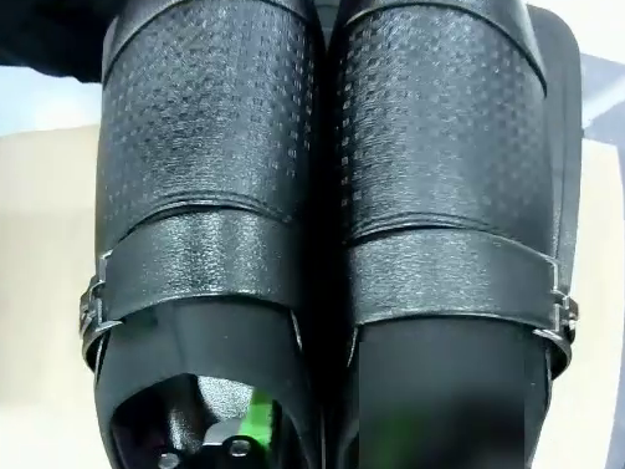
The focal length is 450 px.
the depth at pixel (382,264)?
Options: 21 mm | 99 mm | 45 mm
99 mm
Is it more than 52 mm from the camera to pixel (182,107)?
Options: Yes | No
Yes
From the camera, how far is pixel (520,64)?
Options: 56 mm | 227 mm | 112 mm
112 mm
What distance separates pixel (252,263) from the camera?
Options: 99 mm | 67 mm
99 mm
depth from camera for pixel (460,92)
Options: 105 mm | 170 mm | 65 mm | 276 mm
105 mm
